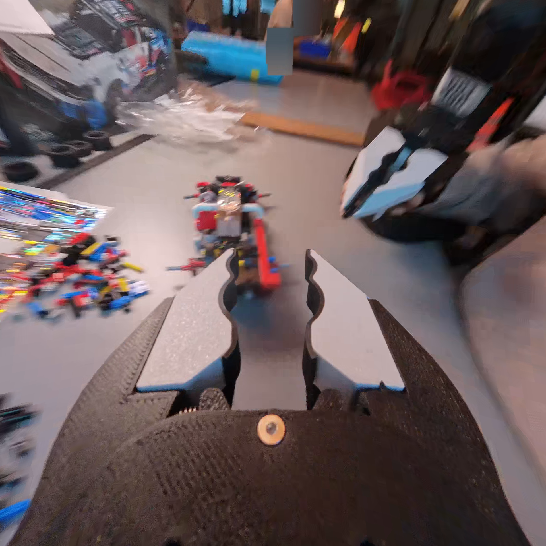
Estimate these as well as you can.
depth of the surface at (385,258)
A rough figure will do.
31 cm
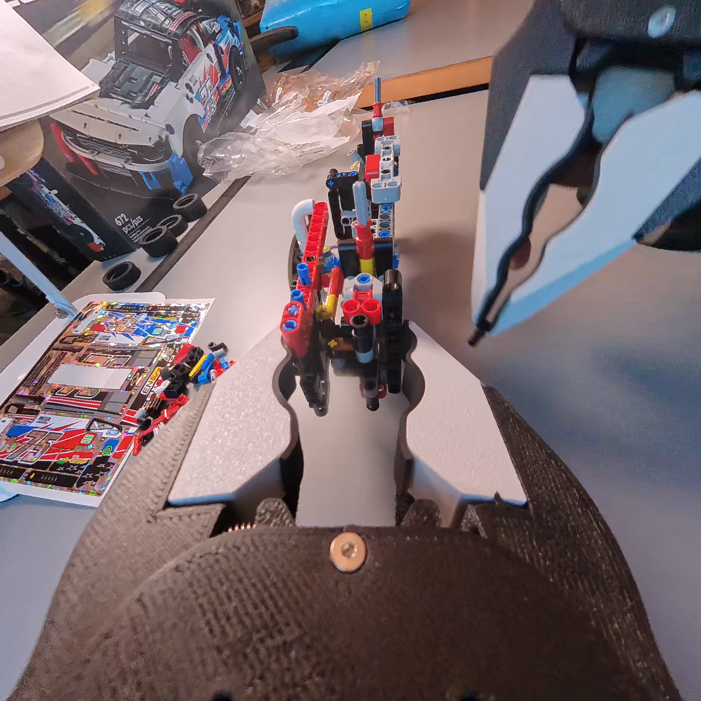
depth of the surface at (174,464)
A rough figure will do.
7 cm
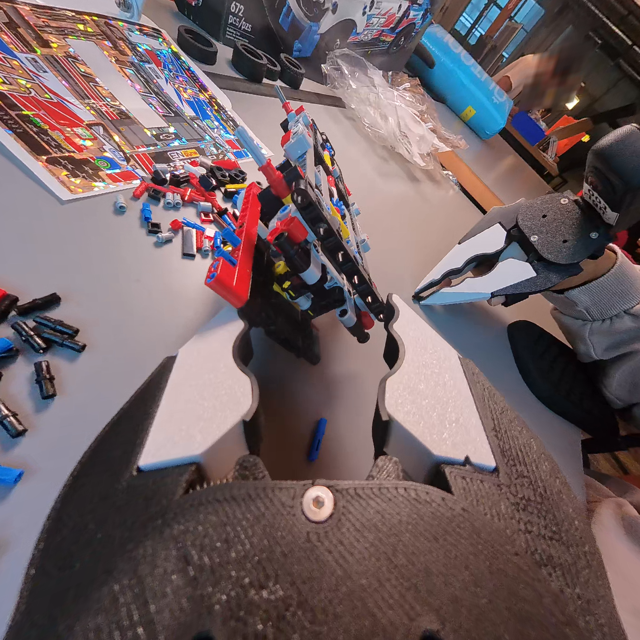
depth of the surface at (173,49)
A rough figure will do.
27 cm
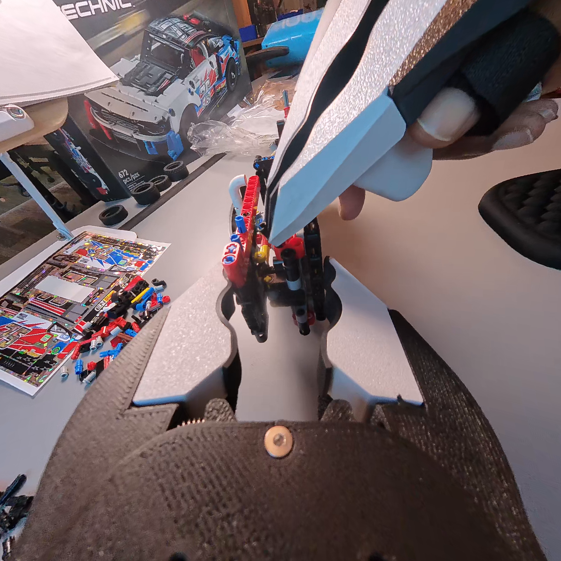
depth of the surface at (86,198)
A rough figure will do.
176 cm
